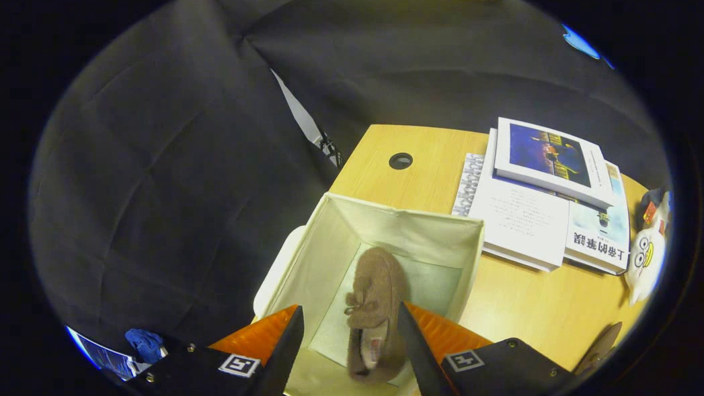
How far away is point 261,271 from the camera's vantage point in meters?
0.863

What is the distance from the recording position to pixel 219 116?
1.870 ft

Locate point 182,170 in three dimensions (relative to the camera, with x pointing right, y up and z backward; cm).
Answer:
(-50.7, 11.2, -52.0)

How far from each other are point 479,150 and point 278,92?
702 millimetres

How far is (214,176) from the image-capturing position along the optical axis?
62.2 cm

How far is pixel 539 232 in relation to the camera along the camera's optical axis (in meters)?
0.229

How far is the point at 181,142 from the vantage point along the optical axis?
492 mm

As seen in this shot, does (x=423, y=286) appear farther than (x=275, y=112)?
No

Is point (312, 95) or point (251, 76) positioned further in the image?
point (312, 95)

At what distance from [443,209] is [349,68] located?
1.679 ft

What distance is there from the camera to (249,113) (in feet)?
2.142

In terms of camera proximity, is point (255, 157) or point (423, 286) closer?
point (423, 286)

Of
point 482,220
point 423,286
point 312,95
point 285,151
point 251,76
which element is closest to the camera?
point 482,220

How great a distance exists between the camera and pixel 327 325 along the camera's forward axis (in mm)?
320

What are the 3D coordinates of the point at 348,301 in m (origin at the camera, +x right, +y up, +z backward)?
(-0.006, -0.197, -0.330)

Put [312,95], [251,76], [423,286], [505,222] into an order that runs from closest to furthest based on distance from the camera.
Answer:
[505,222] < [423,286] < [251,76] < [312,95]

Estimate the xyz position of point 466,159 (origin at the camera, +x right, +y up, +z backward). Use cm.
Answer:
(23.6, 9.7, -40.9)

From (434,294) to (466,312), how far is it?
6.6 cm

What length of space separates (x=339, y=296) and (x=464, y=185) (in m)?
0.325

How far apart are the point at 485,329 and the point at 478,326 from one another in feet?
0.046

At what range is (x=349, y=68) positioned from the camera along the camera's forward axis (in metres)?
0.540

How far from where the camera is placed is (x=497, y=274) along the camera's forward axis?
282 mm

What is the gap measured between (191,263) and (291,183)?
536 mm
